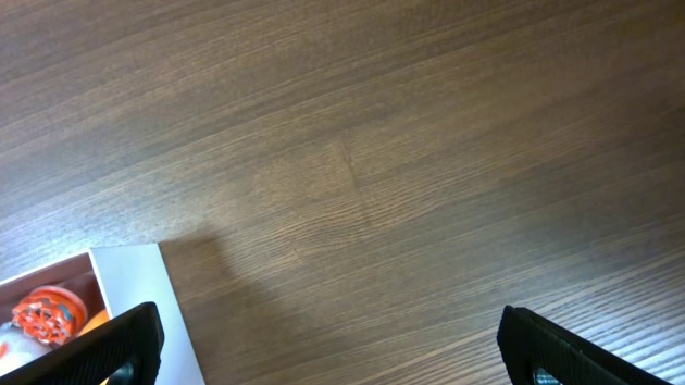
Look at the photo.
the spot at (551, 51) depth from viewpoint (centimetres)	35.4
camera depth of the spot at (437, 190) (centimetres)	34.2
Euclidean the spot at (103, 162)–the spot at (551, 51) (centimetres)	46.8
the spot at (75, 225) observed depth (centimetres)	34.8
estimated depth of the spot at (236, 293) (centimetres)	33.6
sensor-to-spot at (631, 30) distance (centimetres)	35.5
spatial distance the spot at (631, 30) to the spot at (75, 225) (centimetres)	59.2
